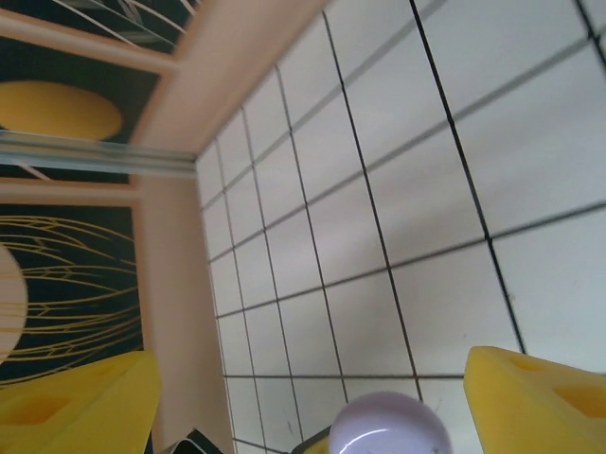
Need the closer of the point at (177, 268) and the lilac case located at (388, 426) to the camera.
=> lilac case located at (388, 426)
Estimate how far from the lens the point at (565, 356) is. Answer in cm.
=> 24
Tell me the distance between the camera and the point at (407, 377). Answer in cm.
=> 34
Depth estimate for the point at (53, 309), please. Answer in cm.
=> 59
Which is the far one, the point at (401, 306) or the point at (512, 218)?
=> point at (401, 306)
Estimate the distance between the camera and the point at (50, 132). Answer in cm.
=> 62
